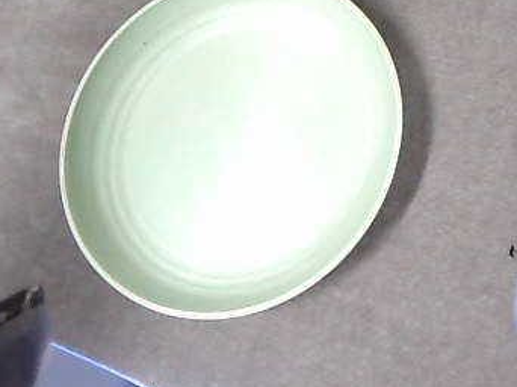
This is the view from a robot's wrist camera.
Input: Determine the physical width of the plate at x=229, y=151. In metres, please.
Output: Around 0.197 m
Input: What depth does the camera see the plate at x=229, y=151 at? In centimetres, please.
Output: Around 38.3 cm
